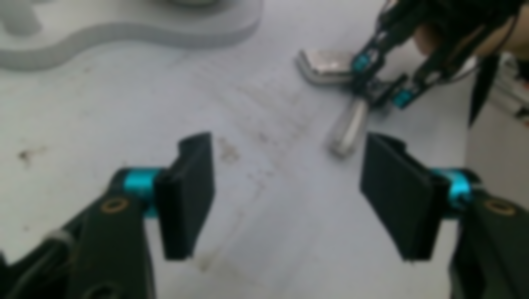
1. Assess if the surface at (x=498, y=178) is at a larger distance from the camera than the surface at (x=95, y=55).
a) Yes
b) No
a
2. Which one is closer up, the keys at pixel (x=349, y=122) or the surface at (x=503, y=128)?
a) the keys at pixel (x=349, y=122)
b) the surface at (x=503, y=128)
a
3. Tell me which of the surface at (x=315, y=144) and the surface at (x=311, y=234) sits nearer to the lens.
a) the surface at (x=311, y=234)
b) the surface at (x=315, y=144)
a
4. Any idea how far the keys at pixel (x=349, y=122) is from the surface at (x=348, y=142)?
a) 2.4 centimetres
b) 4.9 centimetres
a
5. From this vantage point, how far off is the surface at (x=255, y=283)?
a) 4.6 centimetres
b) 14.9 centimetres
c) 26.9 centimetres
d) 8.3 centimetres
b
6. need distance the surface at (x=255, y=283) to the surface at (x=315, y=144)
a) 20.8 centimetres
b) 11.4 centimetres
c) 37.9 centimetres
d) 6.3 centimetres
b
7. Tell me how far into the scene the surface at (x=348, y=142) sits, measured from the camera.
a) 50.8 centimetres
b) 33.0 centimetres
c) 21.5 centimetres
c
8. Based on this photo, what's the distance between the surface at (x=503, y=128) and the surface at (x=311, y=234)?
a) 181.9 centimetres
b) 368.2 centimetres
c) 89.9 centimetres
a
